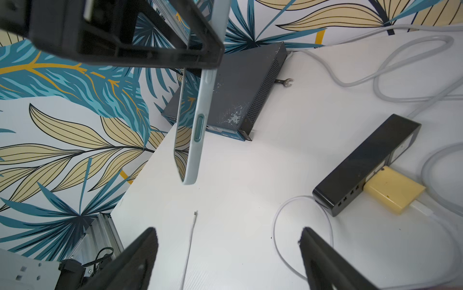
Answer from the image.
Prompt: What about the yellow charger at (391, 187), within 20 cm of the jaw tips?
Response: No

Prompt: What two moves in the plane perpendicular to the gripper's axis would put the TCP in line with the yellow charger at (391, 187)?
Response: 20.7 cm right, 5.2 cm down

